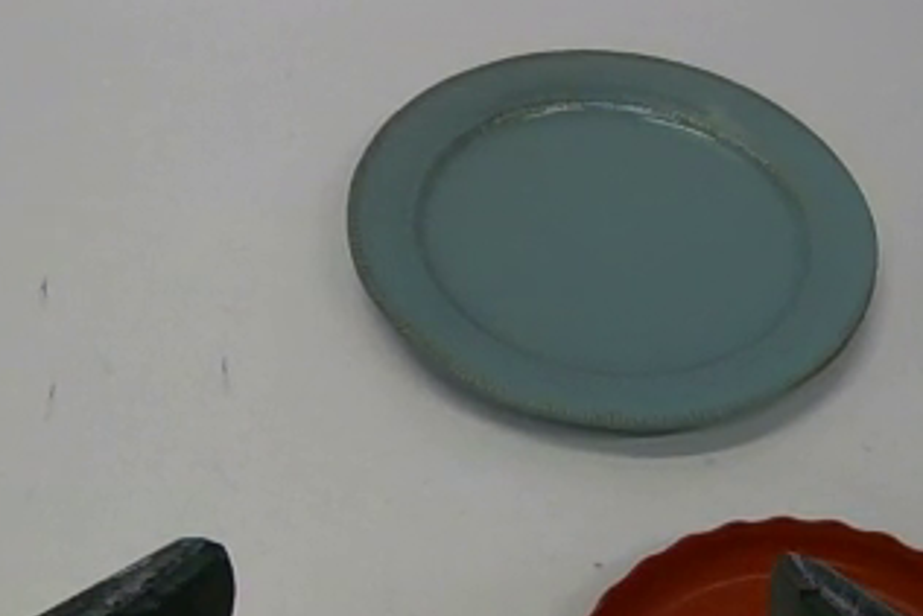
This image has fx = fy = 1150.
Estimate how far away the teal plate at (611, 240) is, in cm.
46.8
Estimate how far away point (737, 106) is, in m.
0.526
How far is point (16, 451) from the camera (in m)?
0.408
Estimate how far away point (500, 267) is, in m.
0.467
